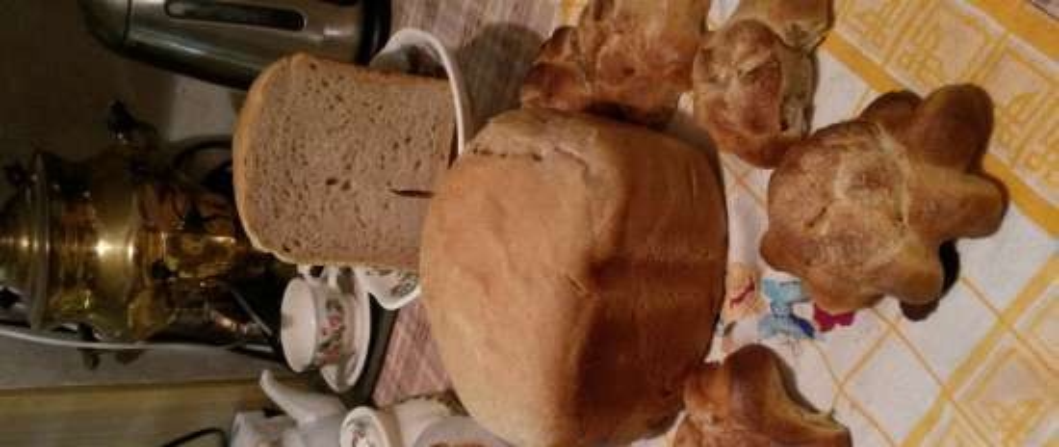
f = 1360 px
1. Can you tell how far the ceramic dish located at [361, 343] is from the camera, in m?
1.121 metres.
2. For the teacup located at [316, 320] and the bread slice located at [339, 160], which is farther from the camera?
The teacup.
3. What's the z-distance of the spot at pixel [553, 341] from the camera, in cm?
73.8 centimetres.
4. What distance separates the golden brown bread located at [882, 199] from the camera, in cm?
66.6 centimetres.
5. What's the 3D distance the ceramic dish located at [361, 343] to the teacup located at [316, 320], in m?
0.057 metres.
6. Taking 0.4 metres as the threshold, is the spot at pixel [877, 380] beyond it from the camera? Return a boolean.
True
